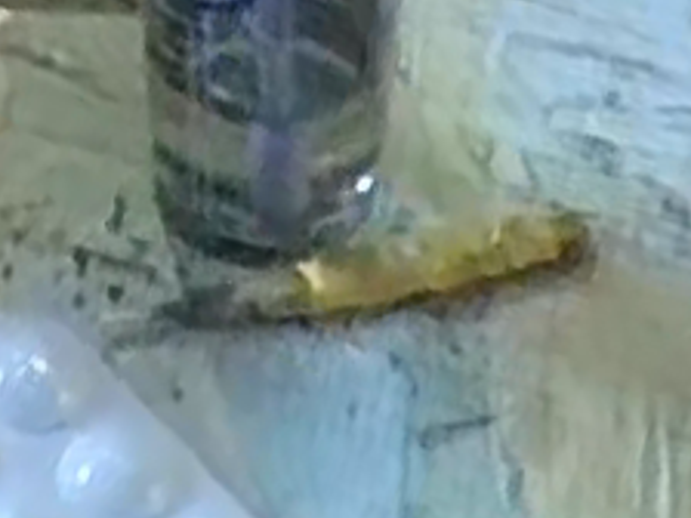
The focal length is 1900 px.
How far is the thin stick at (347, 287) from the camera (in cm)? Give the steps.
Endpoints: (102, 333), (588, 235)
Real size ≈ 15.7 cm
Size in the image = √((588 - 102)² + (333 - 235)²) = 496 px
Depth = focal length × real size / size in the image = 1900 × 15.7 / 496 = 60.1 cm
